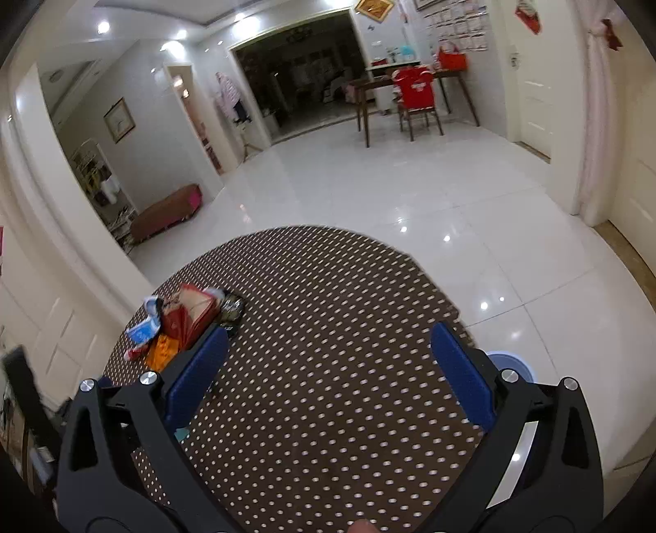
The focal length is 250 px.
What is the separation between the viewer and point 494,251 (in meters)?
1.12

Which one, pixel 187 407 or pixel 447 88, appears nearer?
pixel 187 407

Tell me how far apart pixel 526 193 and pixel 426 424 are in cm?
188.0

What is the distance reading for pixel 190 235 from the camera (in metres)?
2.52

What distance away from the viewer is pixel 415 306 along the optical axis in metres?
0.24

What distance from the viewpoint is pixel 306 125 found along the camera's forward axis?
4548 millimetres

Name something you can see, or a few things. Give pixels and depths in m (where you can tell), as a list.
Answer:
- blue trash bin (513, 363)
- low brown bench (168, 210): 2.875 m
- pink curtain (590, 124)
- red-covered chair (414, 94): 2.185 m

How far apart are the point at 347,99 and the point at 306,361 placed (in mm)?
5611

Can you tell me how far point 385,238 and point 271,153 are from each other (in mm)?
3193

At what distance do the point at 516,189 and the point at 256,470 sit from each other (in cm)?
201.6

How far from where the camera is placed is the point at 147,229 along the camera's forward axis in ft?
9.92

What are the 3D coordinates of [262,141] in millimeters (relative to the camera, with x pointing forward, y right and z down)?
(4311, -1220, -2158)

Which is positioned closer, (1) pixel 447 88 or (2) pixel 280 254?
(2) pixel 280 254

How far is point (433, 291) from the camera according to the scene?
0.803ft

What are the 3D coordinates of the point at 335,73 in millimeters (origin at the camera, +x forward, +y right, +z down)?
(4368, 155, -3881)

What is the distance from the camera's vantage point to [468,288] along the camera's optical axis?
1.04 meters

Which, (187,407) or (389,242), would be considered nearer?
(187,407)

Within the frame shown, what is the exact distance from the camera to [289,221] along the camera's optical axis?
199.2 centimetres
